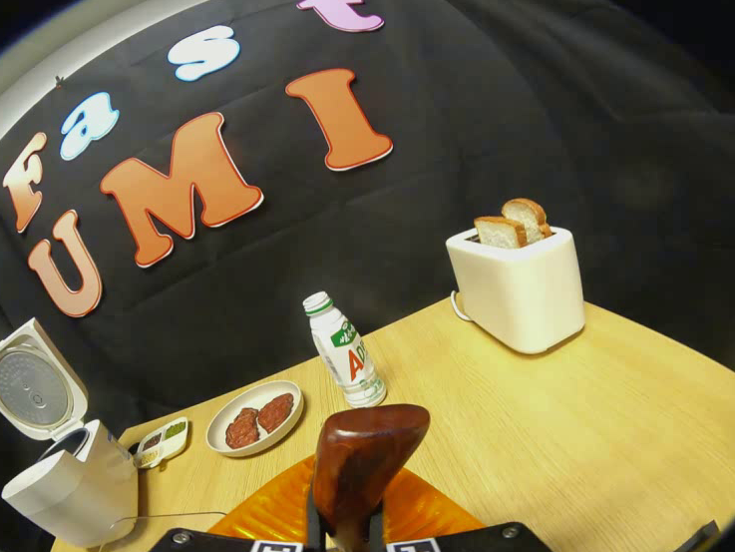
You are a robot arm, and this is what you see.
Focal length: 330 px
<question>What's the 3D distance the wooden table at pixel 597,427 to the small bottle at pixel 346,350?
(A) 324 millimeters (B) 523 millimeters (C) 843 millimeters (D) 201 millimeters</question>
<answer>(A) 324 millimeters</answer>
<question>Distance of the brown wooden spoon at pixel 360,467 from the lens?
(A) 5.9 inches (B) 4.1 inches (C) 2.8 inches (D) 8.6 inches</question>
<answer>(C) 2.8 inches</answer>
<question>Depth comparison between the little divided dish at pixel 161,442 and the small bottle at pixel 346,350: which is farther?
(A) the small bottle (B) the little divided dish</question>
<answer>(B) the little divided dish</answer>
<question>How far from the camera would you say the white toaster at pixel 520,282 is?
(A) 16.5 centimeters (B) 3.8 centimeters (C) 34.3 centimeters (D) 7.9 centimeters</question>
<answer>(C) 34.3 centimeters</answer>
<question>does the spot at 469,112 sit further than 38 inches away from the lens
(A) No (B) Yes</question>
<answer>(A) No</answer>
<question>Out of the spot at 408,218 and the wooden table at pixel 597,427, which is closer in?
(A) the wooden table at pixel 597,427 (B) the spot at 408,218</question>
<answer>(A) the wooden table at pixel 597,427</answer>
